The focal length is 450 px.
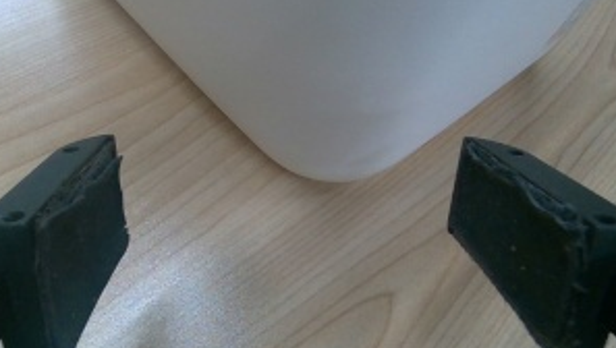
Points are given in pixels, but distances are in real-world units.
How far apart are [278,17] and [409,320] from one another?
0.330 feet

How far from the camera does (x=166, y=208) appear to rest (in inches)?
5.89

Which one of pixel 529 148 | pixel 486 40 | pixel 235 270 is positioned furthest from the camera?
pixel 529 148

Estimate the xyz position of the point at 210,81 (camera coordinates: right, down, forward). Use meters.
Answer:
(-0.035, -0.033, 0.159)

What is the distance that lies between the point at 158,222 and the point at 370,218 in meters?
0.07

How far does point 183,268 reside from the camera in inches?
5.51

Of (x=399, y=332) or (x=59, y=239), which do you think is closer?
(x=59, y=239)

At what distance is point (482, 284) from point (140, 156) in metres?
0.13

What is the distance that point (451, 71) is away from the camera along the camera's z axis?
0.12 m

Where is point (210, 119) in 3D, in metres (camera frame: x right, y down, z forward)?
(-0.038, -0.021, 0.173)

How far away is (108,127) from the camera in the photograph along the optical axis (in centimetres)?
16.2

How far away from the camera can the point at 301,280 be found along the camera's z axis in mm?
146

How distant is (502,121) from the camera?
204 millimetres

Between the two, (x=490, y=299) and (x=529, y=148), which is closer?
(x=490, y=299)

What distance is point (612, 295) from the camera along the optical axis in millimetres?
76

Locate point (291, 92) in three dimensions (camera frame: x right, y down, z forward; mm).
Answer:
(-5, -22, 123)

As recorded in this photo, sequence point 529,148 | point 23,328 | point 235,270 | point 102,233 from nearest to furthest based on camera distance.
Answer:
point 23,328
point 102,233
point 235,270
point 529,148

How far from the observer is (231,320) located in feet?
0.44

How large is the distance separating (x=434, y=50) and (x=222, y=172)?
87 millimetres

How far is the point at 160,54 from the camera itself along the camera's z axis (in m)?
0.19

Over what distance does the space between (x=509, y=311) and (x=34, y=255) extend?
144 millimetres

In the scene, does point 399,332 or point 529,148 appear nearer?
point 399,332
